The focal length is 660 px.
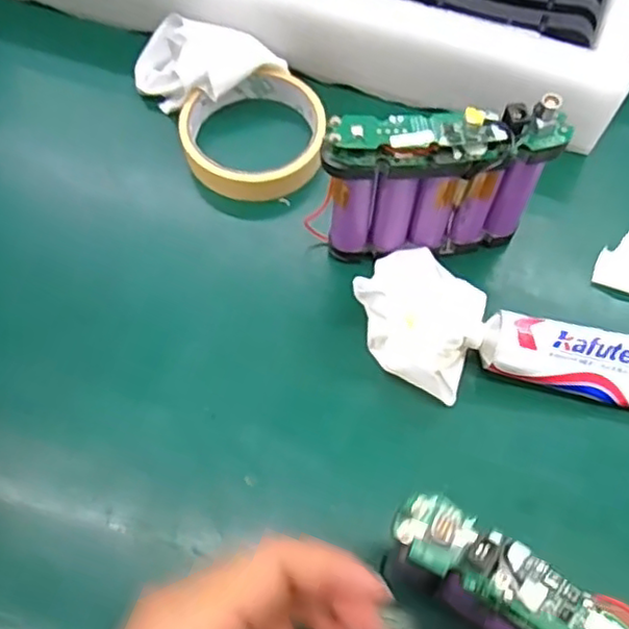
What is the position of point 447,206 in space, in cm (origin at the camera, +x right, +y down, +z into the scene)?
(7.0, -5.5, 35.2)

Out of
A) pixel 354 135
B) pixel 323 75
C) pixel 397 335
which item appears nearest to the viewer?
pixel 354 135

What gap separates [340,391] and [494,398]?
0.270 ft

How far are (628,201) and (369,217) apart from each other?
6.59 inches

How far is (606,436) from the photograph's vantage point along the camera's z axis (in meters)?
0.339

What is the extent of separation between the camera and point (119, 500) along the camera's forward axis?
32.2cm

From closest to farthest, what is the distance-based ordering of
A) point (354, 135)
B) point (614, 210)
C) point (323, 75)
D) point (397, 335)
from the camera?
point (354, 135) < point (397, 335) < point (614, 210) < point (323, 75)

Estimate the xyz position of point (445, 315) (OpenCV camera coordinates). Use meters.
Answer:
(0.068, 0.002, 0.341)

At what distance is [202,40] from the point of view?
0.423 meters

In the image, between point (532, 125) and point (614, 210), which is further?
point (614, 210)

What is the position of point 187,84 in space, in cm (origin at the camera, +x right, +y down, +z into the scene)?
(-7.6, -13.7, 41.9)

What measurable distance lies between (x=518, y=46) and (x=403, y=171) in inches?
5.45

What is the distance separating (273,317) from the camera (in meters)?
0.379

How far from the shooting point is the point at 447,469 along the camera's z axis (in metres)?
0.328

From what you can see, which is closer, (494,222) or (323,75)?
(494,222)

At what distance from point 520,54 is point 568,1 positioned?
2.19 inches

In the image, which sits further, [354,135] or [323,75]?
[323,75]

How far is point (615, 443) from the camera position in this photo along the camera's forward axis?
0.337m

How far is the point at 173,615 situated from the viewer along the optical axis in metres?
0.198

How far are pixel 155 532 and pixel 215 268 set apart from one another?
160mm

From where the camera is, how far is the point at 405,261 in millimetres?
370

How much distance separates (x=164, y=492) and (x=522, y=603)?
0.184 meters

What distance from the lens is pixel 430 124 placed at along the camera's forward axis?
315 millimetres
